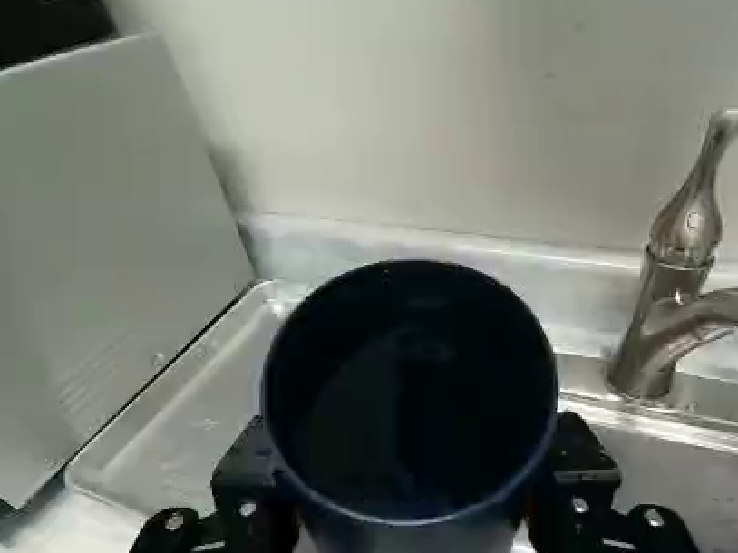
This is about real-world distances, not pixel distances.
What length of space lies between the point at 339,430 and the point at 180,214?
15.72 inches

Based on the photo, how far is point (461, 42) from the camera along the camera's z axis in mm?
408

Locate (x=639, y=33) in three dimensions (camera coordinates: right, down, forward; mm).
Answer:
(218, -196, 346)

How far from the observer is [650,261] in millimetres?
324

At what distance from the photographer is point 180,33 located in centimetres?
52.9

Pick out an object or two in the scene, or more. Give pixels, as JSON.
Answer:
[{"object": "shallow clear tray", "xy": [185, 408]}]

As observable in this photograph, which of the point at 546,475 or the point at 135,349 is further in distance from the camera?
the point at 135,349

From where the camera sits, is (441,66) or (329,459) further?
(441,66)

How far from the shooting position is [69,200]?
1.280 ft

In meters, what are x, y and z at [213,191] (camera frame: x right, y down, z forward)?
(-0.177, -0.095, 0.526)

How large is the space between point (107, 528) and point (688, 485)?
0.536m

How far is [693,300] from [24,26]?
1.779 ft

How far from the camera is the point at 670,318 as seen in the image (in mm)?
300

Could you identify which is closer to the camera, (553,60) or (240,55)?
(553,60)

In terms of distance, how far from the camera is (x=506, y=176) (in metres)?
0.456

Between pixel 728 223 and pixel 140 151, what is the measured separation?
0.564m

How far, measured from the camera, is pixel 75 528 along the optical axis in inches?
15.30

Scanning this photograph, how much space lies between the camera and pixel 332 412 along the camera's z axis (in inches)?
6.29
